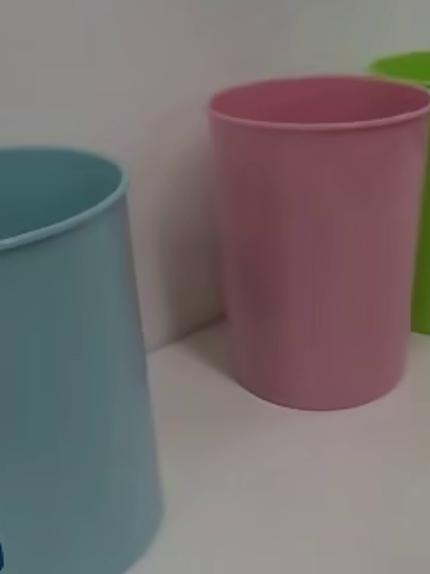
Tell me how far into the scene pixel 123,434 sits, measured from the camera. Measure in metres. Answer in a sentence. In camera coordinates, pixel 123,434 has a depth of 0.376 metres.
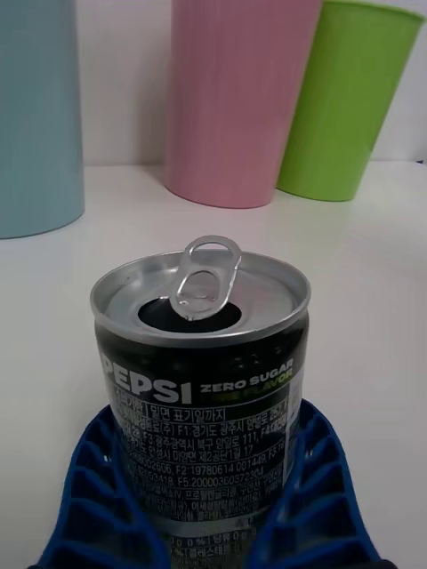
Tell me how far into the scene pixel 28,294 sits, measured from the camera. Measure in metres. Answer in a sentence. In camera coordinates, pixel 28,294 has a depth of 0.236 metres.
